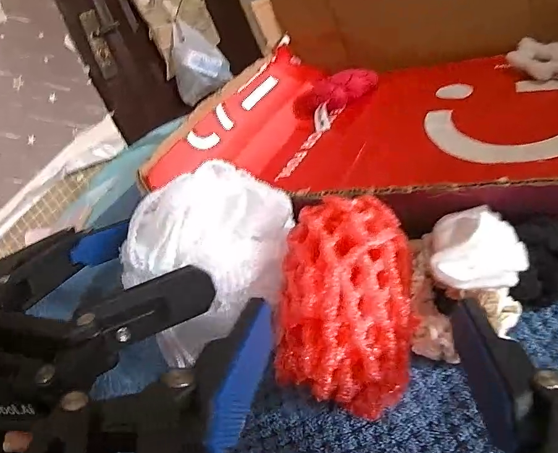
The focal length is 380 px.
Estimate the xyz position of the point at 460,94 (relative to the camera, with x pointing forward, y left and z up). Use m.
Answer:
(0.273, -0.146, 0.110)

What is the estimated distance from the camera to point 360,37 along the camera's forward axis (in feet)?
1.197

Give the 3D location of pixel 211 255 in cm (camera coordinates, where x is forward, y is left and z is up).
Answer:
(14.4, 2.6, -1.1)

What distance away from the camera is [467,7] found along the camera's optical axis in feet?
0.927

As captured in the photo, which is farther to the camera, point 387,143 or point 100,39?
point 100,39

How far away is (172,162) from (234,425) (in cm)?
25.2

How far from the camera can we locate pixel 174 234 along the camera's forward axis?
14.4cm

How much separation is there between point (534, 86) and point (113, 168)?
66.0cm

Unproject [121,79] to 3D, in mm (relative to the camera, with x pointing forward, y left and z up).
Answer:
(1171, 570, 491)

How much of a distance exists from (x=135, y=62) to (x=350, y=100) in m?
1.138

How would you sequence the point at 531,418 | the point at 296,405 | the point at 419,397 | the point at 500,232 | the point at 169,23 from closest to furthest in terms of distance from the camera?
the point at 531,418 < the point at 500,232 < the point at 419,397 < the point at 296,405 < the point at 169,23

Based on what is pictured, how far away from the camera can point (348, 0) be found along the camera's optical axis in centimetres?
34.1

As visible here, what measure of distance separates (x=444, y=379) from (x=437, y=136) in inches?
6.77

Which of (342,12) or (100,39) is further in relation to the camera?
(100,39)

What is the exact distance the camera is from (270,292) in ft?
0.479

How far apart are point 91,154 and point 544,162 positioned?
117.7cm

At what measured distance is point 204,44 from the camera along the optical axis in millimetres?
1245

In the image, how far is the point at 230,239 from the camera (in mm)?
145

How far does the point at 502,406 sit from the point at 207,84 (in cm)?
136.8

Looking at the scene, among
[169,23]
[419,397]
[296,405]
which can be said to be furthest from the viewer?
[169,23]

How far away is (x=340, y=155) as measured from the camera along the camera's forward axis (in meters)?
0.275

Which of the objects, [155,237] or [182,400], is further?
[155,237]

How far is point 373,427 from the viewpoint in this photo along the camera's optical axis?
122 millimetres
